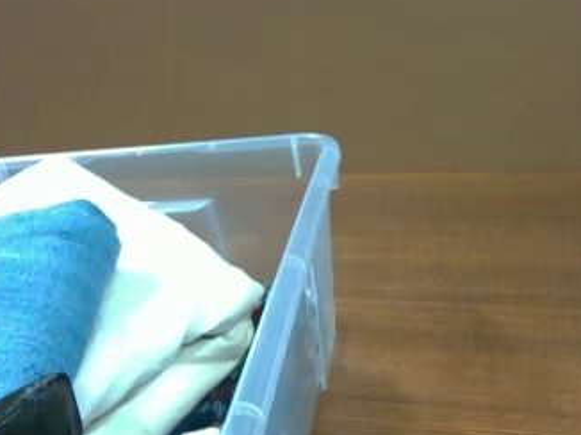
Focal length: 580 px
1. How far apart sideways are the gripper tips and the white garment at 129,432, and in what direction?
Around 10.5 centimeters to the left.
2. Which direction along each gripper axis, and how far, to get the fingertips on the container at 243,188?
It's 8.7 centimeters to the left, 8.6 centimeters down and 28.0 centimeters forward in the gripper's frame.
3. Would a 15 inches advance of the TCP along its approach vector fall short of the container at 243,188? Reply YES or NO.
NO.
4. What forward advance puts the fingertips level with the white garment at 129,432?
Approx. 11.1 centimeters.
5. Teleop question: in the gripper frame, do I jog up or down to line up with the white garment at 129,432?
You'd move down.
